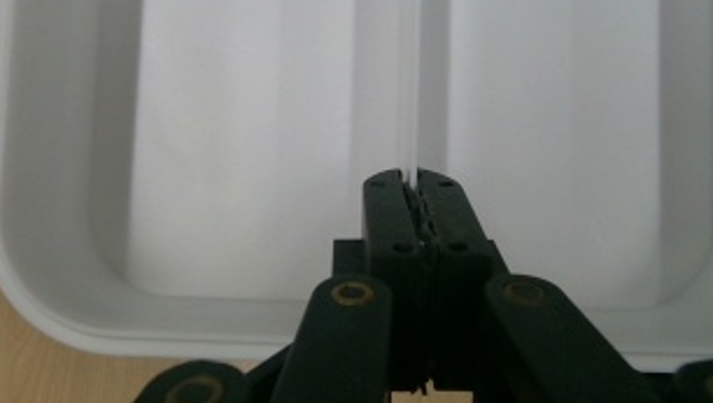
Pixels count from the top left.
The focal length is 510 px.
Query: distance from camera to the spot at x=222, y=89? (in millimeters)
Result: Around 185 mm.
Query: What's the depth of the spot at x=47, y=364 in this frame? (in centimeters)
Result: Around 30.7 cm.
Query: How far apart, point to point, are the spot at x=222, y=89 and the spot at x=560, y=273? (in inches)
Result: About 5.5 in, straight-line.
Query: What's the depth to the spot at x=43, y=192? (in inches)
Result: 6.0 in.
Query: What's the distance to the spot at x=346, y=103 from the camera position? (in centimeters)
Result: I'd say 18.4 cm.
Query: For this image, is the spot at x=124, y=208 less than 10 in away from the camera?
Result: yes
